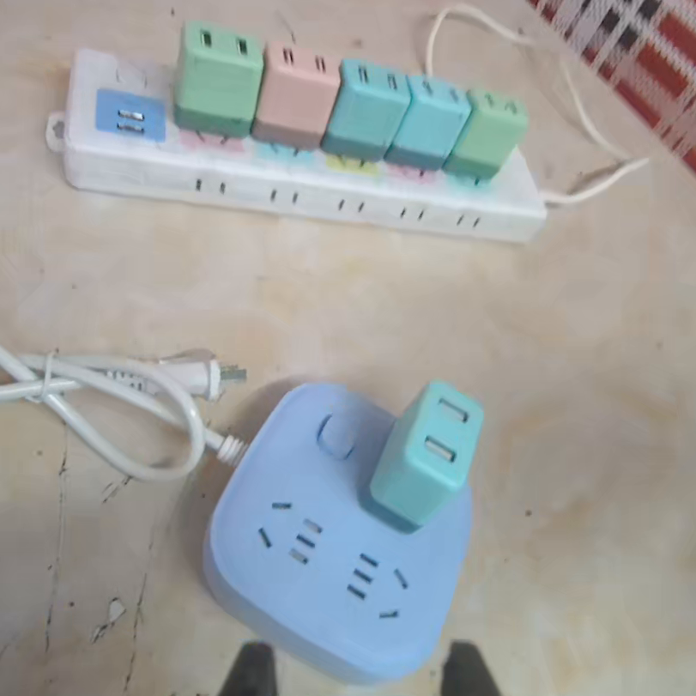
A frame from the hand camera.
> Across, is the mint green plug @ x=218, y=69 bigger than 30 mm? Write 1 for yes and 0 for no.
1
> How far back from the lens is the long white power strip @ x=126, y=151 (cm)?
29.6 cm.
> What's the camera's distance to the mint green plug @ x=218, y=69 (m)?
0.292 m.
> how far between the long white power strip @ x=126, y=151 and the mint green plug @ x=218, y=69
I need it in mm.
61 mm.
